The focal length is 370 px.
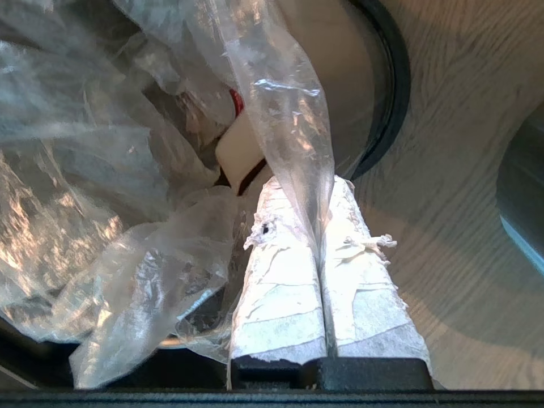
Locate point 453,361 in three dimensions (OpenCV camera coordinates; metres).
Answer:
(0.247, 0.214, 0.491)

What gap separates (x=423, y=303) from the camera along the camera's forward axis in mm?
477

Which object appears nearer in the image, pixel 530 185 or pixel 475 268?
pixel 530 185

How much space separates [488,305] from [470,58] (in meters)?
0.297

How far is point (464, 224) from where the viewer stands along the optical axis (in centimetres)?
43.2

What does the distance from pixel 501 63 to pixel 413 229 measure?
0.204 m

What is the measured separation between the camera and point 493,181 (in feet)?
1.340

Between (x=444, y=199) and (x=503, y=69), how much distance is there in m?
0.149

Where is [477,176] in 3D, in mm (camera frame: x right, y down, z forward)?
(234, -31, 411)

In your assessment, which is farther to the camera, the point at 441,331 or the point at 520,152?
the point at 441,331

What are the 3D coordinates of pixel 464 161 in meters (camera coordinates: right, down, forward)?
(0.219, -0.049, 0.411)

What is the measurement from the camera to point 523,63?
366 millimetres

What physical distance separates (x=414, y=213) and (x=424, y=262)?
0.222ft

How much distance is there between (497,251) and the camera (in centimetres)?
43.0

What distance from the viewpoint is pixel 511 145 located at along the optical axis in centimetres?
38.6

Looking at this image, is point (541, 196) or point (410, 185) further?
point (410, 185)

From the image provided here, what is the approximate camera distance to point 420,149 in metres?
0.421

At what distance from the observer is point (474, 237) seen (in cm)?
43.3

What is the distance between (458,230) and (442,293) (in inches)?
3.47

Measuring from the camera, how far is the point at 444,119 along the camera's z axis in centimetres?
40.4
